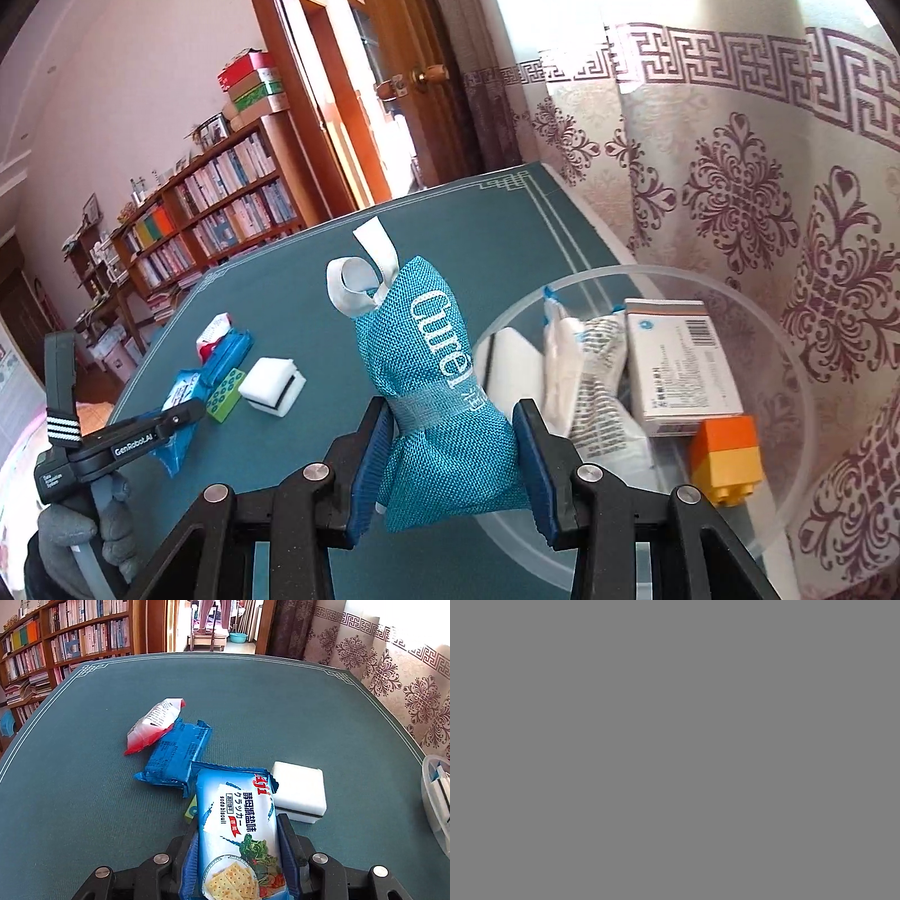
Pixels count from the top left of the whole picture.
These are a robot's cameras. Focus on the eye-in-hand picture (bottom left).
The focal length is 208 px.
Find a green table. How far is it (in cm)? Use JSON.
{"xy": [73, 798], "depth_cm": 16.0}
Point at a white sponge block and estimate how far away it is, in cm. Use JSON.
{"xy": [300, 789], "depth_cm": 17.3}
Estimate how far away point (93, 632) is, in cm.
89.0
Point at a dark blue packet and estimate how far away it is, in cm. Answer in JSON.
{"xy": [177, 758], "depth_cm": 18.6}
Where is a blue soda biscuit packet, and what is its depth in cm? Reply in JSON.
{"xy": [238, 838], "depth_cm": 10.2}
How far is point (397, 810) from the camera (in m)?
0.203
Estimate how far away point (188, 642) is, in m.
2.802
